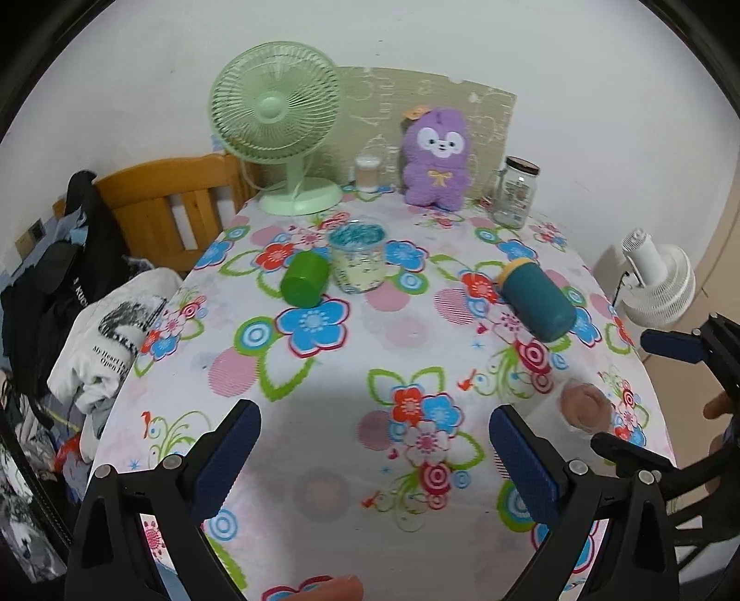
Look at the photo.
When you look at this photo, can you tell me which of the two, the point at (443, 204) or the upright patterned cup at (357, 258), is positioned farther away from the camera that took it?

My answer is the point at (443, 204).

